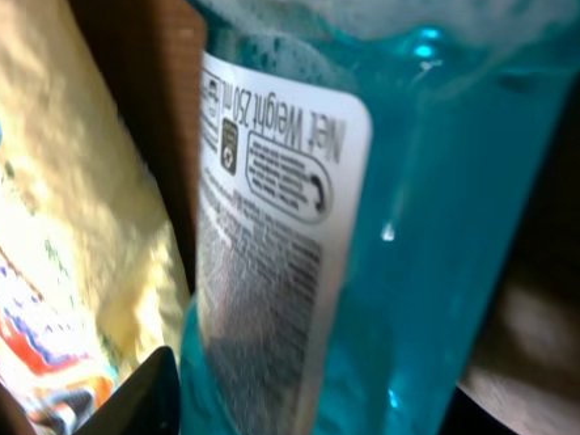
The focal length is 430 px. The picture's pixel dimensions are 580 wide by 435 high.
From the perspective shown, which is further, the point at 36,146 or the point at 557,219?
the point at 36,146

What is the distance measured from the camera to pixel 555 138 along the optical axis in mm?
71

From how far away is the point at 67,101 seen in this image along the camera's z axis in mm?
105

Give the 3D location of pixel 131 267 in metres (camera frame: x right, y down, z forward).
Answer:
(-0.045, 0.014, 0.118)

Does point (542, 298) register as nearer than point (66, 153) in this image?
Yes

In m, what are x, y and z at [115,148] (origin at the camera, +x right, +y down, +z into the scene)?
(-0.048, -0.019, 0.115)

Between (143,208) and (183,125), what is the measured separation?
0.026 meters

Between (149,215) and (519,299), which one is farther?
(149,215)

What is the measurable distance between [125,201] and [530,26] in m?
0.098

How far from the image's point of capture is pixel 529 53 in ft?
0.211

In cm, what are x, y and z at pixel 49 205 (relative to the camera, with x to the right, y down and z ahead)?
(-6.2, -0.3, 10.6)

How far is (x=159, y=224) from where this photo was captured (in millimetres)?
122

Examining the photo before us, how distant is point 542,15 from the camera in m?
0.062

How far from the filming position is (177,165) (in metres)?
0.125

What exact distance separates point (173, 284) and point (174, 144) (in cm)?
4.1

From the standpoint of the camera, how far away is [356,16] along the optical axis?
0.074 m

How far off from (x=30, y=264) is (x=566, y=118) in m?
0.127

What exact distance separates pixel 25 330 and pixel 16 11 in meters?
0.090

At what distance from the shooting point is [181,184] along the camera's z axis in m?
0.126

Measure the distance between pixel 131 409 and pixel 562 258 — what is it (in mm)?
76

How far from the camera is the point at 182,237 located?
0.434 feet
